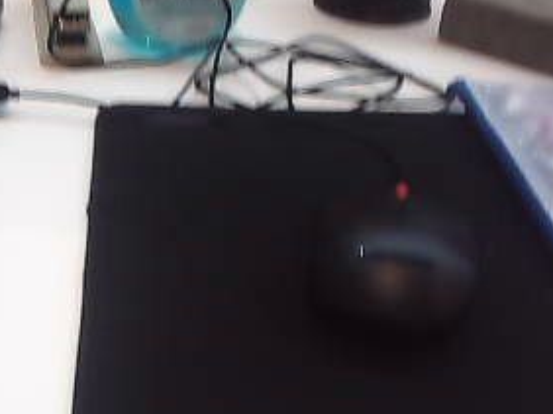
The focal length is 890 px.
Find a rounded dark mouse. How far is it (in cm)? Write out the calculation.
Position in the image: (395, 259)
Opposite edges: (312, 266), (475, 266)
Apparent size = 475 − 312 = 163 px
Real size ≈ 5.8 cm
Distance from the camera = focal length × real size / apparent size = 890 × 5.8 / 163 = 31.7 cm
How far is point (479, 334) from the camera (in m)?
0.331
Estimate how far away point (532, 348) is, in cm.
32.6
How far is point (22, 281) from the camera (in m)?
0.353
